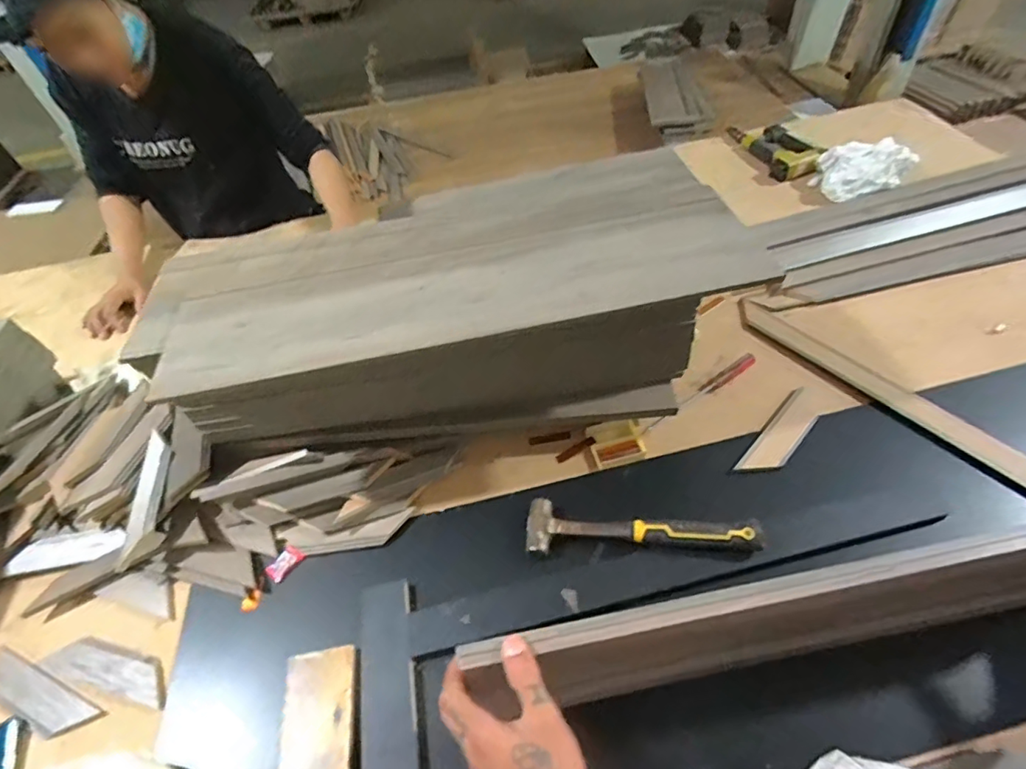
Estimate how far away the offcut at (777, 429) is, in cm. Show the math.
Endpoints: (805, 388), (743, 471)
Real size ≈ 14.9 cm
Size in pixels = sqrt((805 - 743)^2 + (471 - 388)^2) = 104 px
Focal length ≈ 520 px
Distance from the camera = focal length * real size / size in pixels = 520 * 14.9 / 104 = 74.5 cm
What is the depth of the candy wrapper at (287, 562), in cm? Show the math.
Endpoints: (298, 549), (269, 579)
Real size ≈ 5.5 cm
Size in pixels = sqrt((298 - 269)^2 + (579 - 549)^2) = 42 px
Distance from the camera = focal length * real size / size in pixels = 520 * 5.5 / 42 = 68.1 cm
